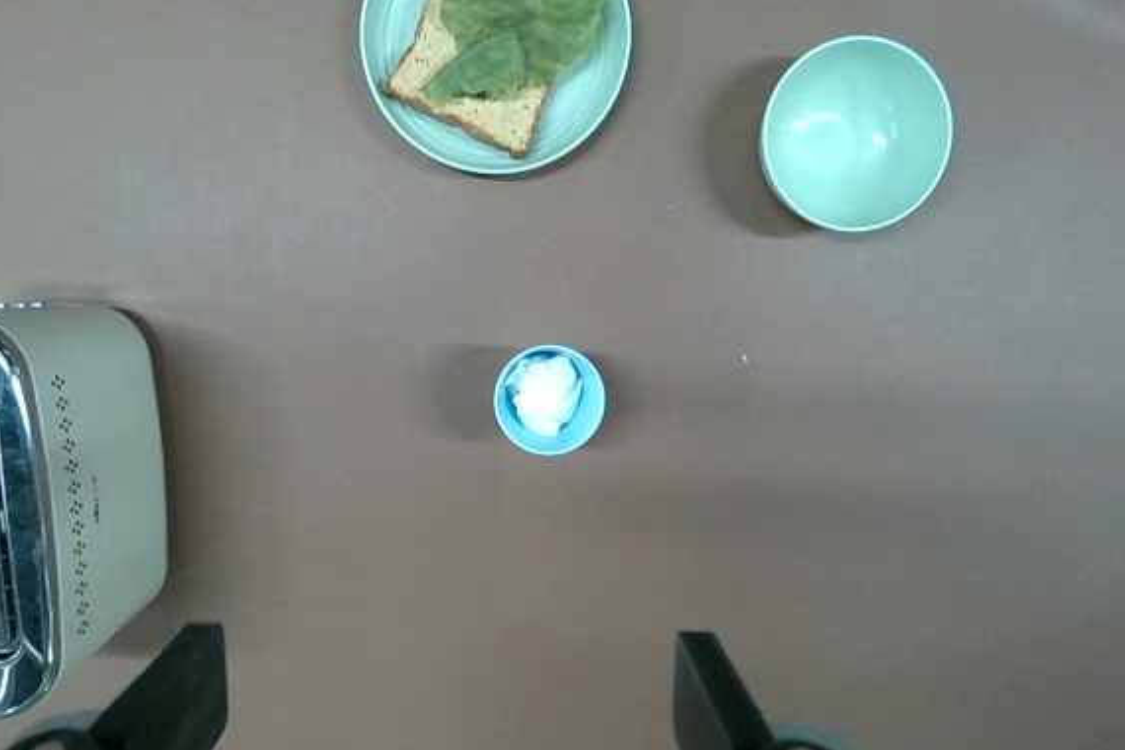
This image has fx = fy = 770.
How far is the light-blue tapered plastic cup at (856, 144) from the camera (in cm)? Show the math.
Physical size ≈ 13.5 cm
Endpoints: (856, 36), (856, 229)
Size in pixels = 229 - 36 = 193 px
Depth = focal length * physical size / size in pixels = 770 * 13.5 / 193 = 53.9 cm
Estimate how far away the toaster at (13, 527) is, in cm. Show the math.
Physical size ≈ 25.7 cm
Endpoints: (13, 302), (13, 713)
Size in pixels = 713 - 302 = 411 px
Depth = focal length * physical size / size in pixels = 770 * 25.7 / 411 = 48.1 cm
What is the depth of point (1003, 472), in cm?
61.7
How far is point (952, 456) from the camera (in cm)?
61.6
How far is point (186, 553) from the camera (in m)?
0.629
